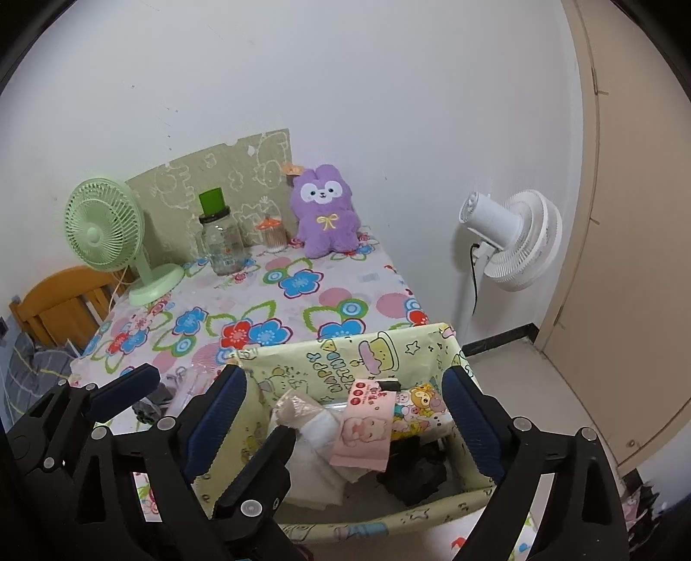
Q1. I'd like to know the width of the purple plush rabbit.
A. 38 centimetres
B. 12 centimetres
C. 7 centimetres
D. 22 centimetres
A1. B. 12 centimetres

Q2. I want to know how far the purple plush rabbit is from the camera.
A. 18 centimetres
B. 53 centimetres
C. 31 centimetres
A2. B. 53 centimetres

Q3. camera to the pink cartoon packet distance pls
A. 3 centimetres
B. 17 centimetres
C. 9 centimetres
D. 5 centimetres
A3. B. 17 centimetres

